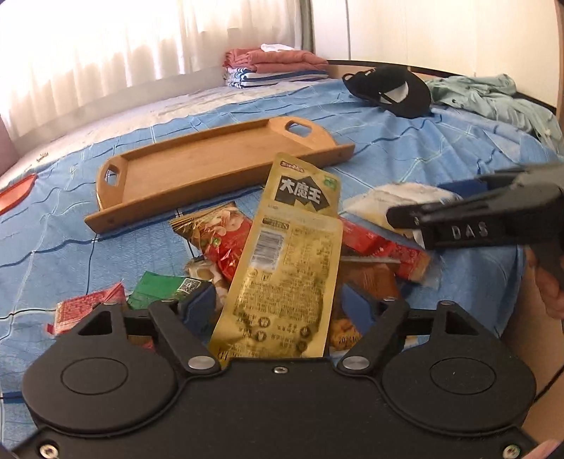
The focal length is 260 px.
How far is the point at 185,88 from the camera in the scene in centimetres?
145.9

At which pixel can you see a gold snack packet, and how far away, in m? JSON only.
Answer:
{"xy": [282, 268], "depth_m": 0.159}

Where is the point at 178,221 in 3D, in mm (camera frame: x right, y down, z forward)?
(-80, -1, 195)

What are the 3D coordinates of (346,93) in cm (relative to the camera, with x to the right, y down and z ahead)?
(23.3, -46.2, 84.7)

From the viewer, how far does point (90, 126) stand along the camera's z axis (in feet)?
3.60

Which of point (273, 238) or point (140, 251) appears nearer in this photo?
point (273, 238)

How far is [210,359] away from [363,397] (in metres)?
0.04

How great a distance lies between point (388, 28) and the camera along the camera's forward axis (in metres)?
0.97

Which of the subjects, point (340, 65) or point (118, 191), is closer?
point (118, 191)

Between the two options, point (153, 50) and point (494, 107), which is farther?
point (153, 50)

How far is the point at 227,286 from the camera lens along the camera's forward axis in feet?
0.56

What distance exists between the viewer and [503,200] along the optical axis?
0.10m

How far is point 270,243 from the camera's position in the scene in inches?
6.66

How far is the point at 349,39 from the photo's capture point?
120.8cm

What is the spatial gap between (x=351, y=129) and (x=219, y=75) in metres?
1.42

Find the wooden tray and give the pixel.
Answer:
(183,177)

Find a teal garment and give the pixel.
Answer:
(493, 99)

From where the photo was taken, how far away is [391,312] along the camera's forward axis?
85mm

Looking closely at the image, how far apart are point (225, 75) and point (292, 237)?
5.782ft

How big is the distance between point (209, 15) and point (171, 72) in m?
0.48
